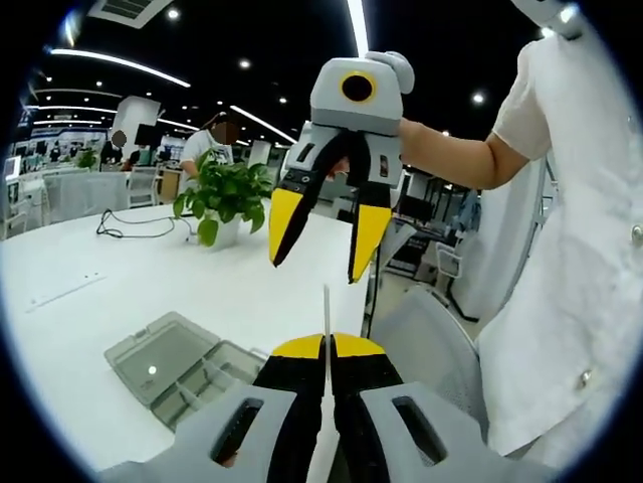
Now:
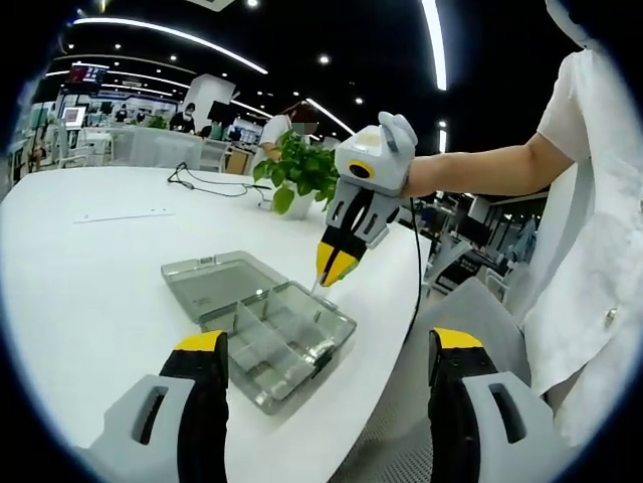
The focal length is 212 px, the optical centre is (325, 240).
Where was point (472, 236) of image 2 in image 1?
[415, 214]
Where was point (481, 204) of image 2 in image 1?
[419, 180]
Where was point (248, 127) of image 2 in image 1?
[178, 143]
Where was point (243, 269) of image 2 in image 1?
[179, 331]
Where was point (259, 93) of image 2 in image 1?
[184, 107]
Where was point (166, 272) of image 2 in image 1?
[109, 357]
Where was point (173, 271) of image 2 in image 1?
[115, 354]
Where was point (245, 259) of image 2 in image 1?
[178, 320]
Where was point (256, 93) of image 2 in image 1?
[181, 108]
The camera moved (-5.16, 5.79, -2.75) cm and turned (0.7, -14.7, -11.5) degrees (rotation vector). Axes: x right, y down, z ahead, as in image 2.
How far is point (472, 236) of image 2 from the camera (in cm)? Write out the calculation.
In image 1: (415, 214)
Lens distortion: too large to triangulate
Estimated depth ~ 286.8 cm
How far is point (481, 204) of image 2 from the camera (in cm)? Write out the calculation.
In image 1: (419, 180)
Lens distortion: too large to triangulate
Estimated depth ~ 428.2 cm
